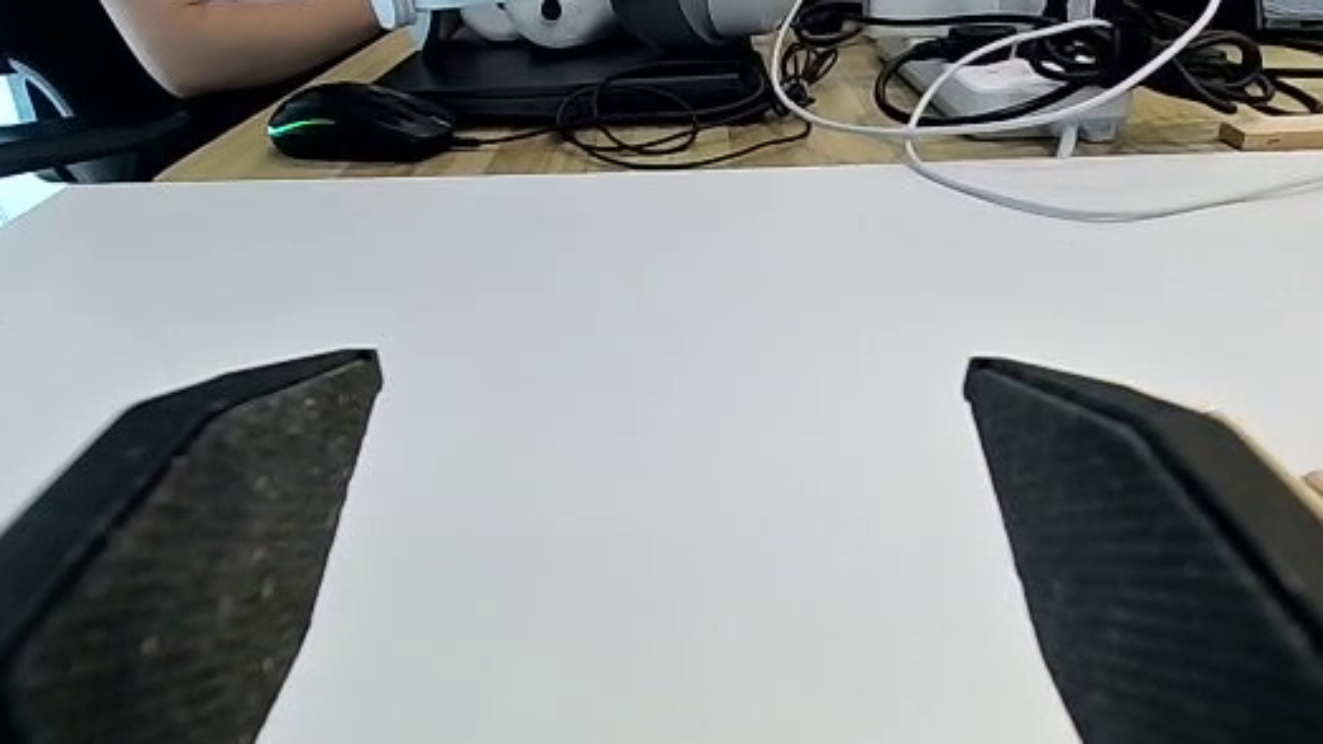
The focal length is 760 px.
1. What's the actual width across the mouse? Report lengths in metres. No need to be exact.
That'd be about 0.05 metres.
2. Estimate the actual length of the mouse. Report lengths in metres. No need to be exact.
close to 0.12 metres
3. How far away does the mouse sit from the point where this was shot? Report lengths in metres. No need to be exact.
About 0.47 metres.
